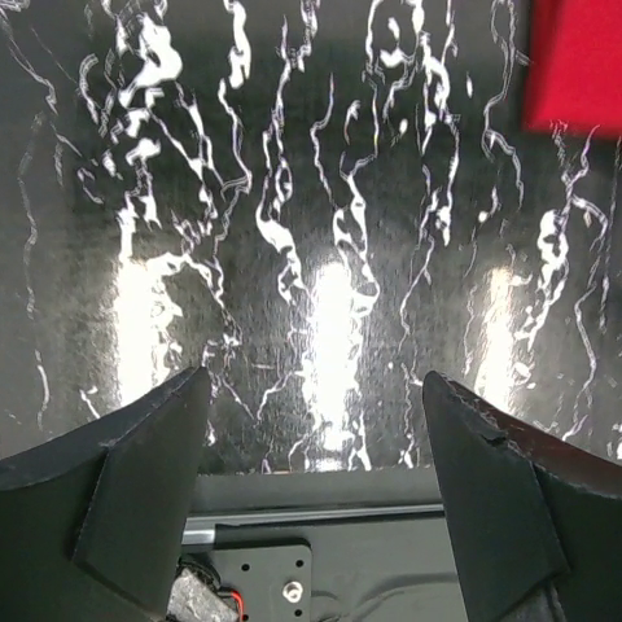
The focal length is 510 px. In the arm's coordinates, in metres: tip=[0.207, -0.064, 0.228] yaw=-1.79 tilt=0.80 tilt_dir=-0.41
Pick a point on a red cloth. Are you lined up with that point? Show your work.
Red cloth: pixel (620, 65)
Where the gripper would land, going straight down: (262, 317)
Error right in the image ≈ 0.260 m
Error up in the image ≈ 0.188 m
Image right, in the arm's axes = (cos(yaw), sin(yaw)) = (cos(-1.79), sin(-1.79)) = (-0.217, -0.976)
Image up, in the arm's axes = (-sin(yaw), cos(yaw)) = (0.976, -0.217)
Move = error right × image right + error up × image up = 0.260 × (-0.217, -0.976) + 0.188 × (0.976, -0.217) = (0.127, -0.295) m
Goal = tip + move = (0.207, -0.064) + (0.127, -0.295) = (0.334, -0.359) m
Length of the move = √(0.127² + (-0.295)²) = 0.321 m
Lined up (within 0.02 m)? 0.321 ≥ 0.02, so no
